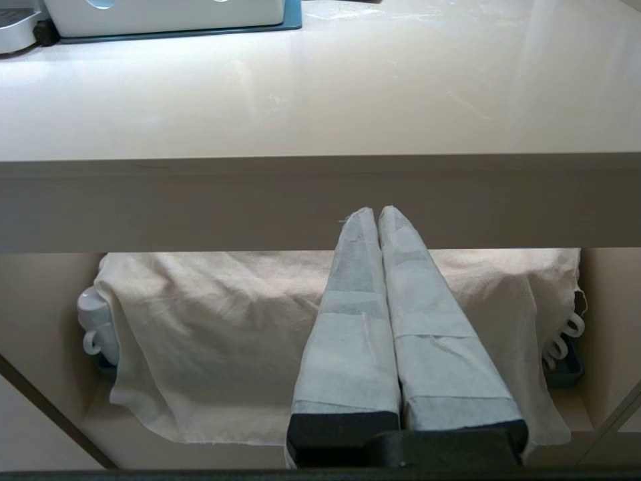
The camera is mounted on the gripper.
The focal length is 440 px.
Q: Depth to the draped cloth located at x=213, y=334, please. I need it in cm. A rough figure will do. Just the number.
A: 67
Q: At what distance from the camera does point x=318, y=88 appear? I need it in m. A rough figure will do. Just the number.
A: 0.41
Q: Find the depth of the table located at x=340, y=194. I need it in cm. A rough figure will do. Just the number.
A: 34
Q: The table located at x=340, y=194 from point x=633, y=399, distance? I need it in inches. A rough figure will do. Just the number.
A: 21
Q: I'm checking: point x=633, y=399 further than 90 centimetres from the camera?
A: Nope
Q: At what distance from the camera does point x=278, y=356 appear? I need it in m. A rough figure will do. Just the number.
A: 0.66
